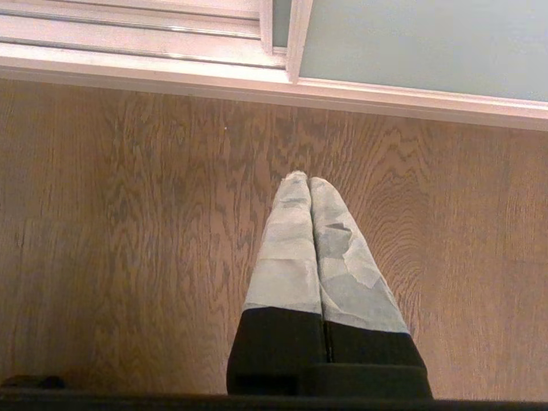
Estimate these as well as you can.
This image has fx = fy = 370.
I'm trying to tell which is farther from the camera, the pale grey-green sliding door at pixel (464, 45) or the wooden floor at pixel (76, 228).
The wooden floor.

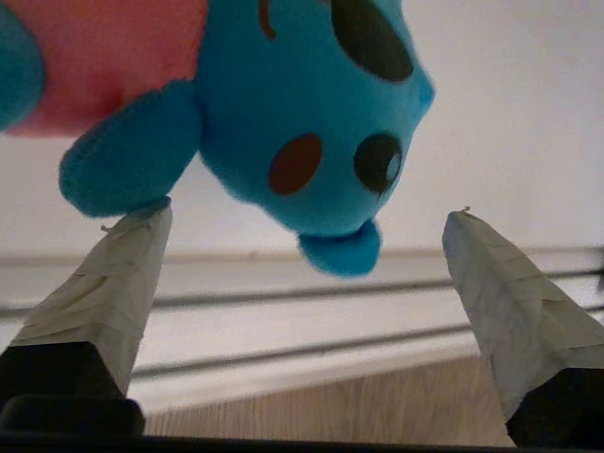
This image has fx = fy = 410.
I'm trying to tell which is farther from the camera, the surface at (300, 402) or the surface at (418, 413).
The surface at (418, 413).

